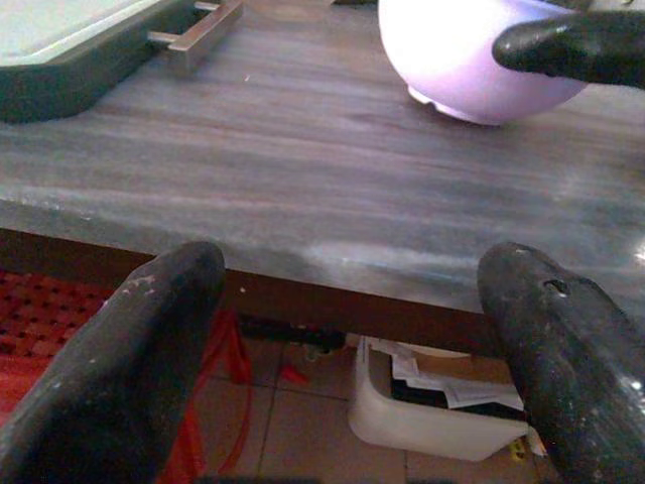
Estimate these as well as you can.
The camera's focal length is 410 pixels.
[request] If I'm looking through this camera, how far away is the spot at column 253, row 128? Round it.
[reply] 19 centimetres
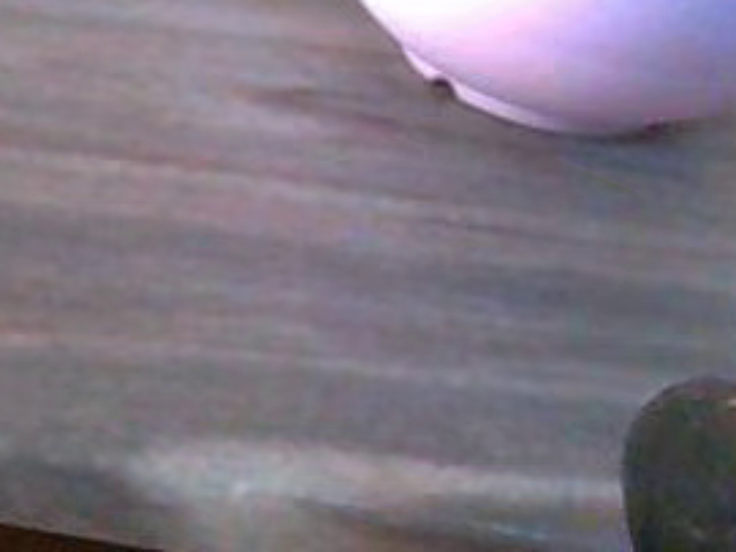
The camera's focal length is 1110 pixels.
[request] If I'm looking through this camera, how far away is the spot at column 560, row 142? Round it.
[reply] 25 centimetres
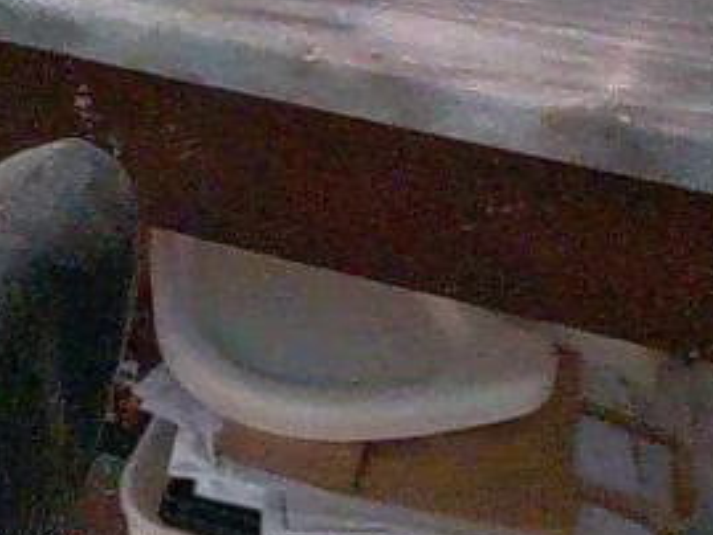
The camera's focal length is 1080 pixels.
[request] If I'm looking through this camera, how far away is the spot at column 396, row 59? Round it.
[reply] 28 centimetres
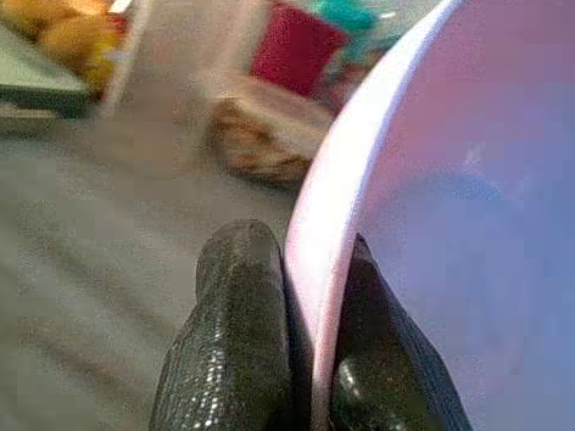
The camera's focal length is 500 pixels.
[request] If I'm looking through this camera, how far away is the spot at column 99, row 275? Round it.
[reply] 24 centimetres
